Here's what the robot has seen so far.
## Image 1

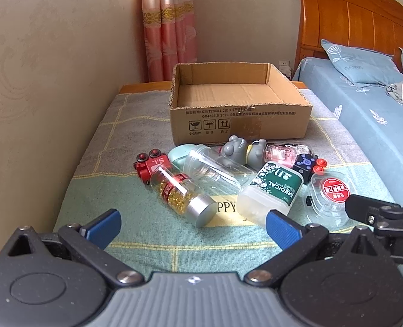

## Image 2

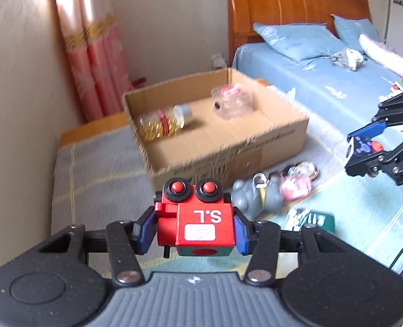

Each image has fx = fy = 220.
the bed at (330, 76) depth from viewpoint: 0.887m.
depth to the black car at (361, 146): 0.207m.
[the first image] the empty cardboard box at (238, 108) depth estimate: 0.348m.
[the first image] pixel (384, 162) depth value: 0.593m.
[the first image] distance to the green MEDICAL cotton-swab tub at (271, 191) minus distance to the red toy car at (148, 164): -0.061m.
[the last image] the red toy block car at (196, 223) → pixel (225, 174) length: 0.178m.
